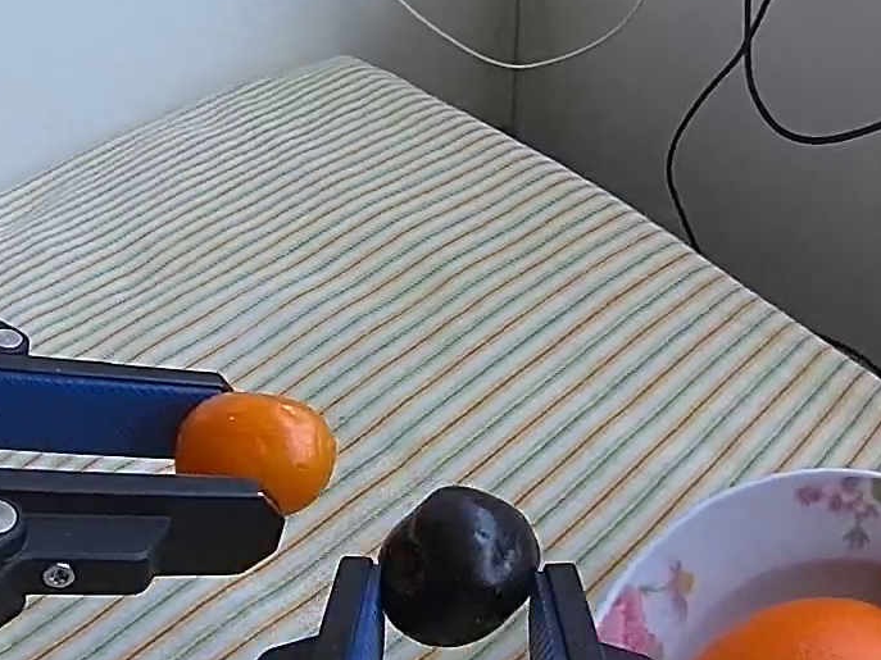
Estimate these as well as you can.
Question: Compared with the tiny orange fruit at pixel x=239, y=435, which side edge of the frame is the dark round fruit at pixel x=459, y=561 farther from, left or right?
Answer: Left.

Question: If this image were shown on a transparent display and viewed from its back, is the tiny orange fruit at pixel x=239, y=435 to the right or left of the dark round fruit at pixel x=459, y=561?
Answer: Right.

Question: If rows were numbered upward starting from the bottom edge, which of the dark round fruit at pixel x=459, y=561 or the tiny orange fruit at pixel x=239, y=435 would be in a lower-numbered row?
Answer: The dark round fruit.

